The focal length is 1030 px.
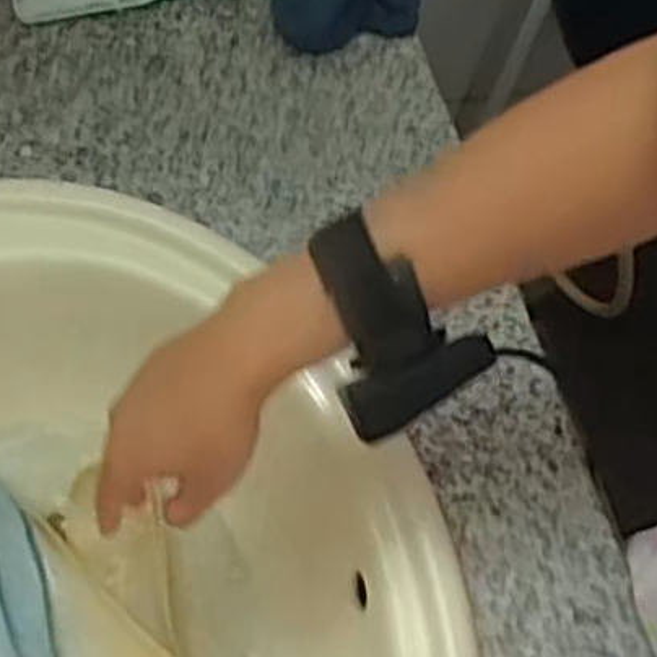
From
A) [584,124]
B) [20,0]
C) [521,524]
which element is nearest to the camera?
[584,124]

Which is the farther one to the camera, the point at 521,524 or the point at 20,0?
the point at 20,0

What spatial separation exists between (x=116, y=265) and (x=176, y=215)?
49 millimetres

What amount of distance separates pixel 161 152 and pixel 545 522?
0.322m

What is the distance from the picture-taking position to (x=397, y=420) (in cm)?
47.5

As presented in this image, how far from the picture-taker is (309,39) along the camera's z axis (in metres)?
0.720

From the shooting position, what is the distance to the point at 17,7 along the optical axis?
686 mm

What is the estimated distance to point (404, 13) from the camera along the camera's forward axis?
73.0 centimetres

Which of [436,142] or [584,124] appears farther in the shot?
[436,142]

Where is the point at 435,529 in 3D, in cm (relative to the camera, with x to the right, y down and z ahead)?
(5.5, 10.5, 58.7)

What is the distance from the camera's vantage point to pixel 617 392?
1.027m

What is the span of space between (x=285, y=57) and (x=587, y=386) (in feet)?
1.589

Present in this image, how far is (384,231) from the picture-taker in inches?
17.46

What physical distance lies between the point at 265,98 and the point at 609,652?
389mm

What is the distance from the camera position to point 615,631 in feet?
1.896

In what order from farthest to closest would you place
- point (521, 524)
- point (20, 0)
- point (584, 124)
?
point (20, 0) → point (521, 524) → point (584, 124)

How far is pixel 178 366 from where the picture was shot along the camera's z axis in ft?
1.557

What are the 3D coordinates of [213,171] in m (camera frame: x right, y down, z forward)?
(-0.075, -0.103, 0.668)

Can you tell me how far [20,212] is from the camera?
24.15 inches

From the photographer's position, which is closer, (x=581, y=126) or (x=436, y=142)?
(x=581, y=126)

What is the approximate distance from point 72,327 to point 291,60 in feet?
0.792

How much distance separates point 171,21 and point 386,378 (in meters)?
0.367

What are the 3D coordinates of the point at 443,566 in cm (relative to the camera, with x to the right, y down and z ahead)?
(5.8, 12.2, 57.7)
